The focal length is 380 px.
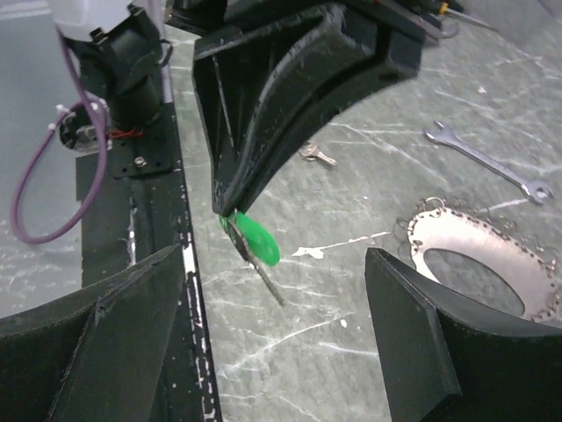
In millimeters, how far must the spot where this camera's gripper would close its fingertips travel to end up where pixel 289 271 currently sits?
266

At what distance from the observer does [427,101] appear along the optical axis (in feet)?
1.74

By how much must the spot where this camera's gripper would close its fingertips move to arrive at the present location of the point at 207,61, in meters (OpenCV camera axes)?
(-0.032, -0.088, 0.029)

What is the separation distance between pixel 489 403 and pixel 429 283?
4.4 centimetres

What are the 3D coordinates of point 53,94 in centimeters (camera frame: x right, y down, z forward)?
(-31.6, -16.2, 53.0)

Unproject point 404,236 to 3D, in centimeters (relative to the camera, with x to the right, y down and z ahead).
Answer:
(14.0, 2.9, 43.0)

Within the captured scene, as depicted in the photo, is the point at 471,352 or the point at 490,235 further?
the point at 490,235

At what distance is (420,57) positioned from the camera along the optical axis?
14.0cm

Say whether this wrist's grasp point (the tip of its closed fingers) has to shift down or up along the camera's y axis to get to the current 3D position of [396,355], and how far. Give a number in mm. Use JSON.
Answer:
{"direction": "down", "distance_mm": 23}

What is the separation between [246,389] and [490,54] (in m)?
0.58

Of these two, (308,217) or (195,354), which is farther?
(308,217)

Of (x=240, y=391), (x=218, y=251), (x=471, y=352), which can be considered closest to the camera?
(x=471, y=352)

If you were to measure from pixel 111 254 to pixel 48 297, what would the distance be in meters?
0.07

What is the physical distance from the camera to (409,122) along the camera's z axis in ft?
1.68

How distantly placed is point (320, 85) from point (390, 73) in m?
0.03

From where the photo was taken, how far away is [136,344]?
0.11 meters

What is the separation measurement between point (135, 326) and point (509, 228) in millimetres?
449

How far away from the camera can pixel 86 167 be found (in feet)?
1.54

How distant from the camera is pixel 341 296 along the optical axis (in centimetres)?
39.8

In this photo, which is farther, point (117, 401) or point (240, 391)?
point (240, 391)

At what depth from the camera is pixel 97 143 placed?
48.5cm

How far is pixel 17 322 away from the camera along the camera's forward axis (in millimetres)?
79

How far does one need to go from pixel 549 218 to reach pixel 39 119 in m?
0.66

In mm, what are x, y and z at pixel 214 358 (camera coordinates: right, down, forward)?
(-64, 142, 369)

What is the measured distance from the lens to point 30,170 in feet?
1.54

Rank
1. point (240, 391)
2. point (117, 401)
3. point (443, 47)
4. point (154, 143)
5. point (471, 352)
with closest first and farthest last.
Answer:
point (471, 352), point (117, 401), point (240, 391), point (154, 143), point (443, 47)

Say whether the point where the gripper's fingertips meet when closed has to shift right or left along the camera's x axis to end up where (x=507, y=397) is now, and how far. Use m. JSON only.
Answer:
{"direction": "right", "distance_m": 0.037}
